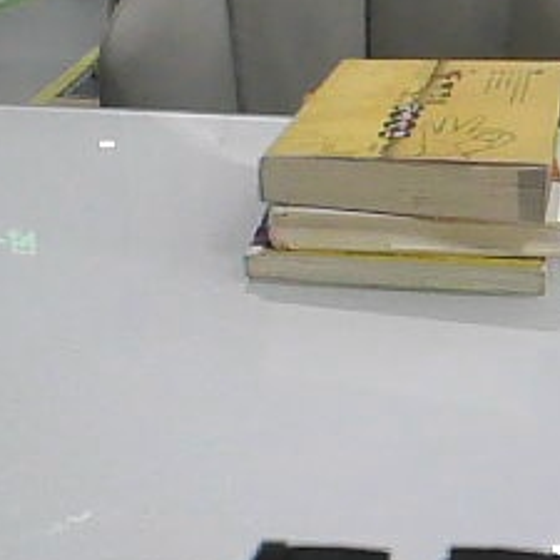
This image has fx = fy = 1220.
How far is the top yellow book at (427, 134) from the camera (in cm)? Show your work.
Actual size ≈ 14.4 cm
Endpoints: (289, 126), (555, 142)
Apparent size = √((555 − 289)² + (142 − 126)²) = 266 px
Distance from the camera = focal length × actual size ÷ apparent size = 1220 × 14.4 ÷ 266 = 66.0 cm
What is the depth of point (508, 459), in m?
0.479
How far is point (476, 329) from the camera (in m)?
0.585
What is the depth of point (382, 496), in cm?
45.3
